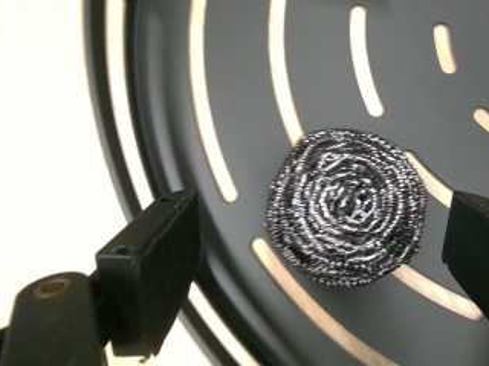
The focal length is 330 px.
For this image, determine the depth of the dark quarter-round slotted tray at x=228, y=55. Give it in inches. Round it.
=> Approximately 6in.
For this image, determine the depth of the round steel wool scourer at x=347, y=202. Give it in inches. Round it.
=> Approximately 5in.
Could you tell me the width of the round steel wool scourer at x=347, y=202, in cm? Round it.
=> Approximately 6cm.
